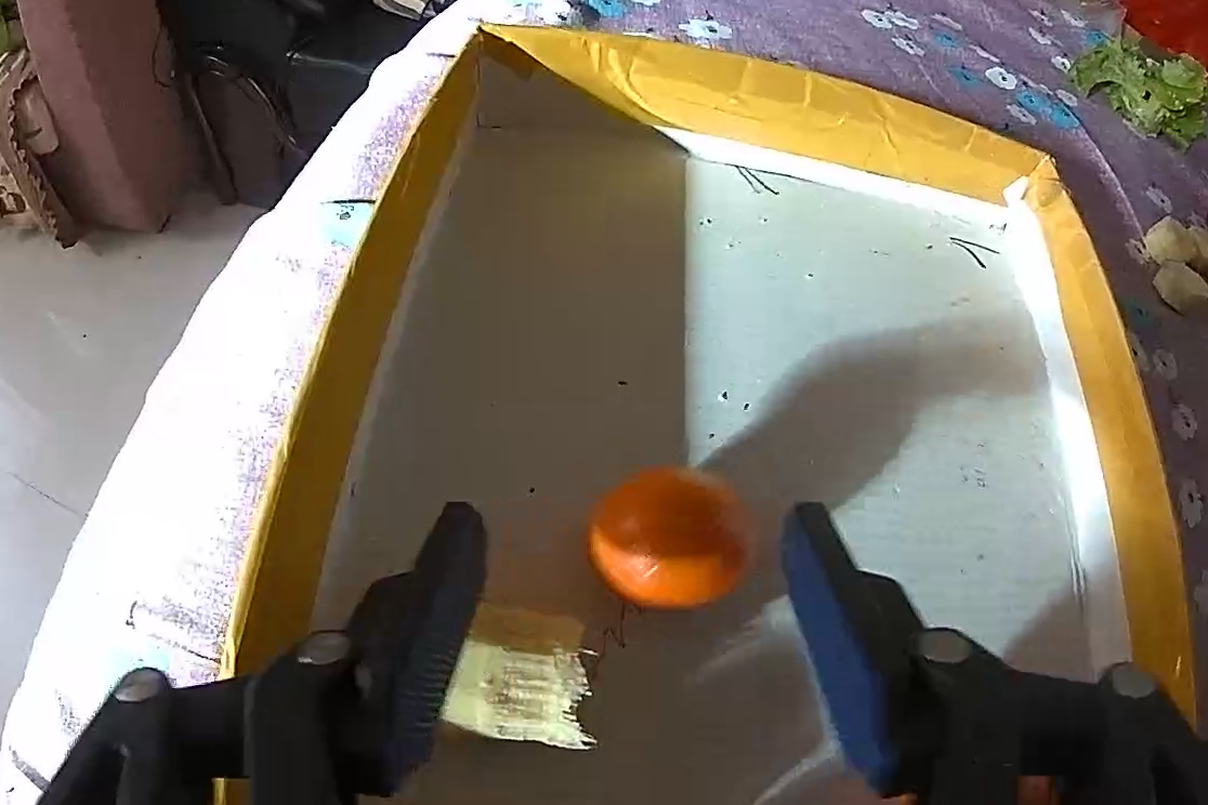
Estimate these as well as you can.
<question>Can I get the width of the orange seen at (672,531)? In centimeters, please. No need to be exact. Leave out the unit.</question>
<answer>3</answer>
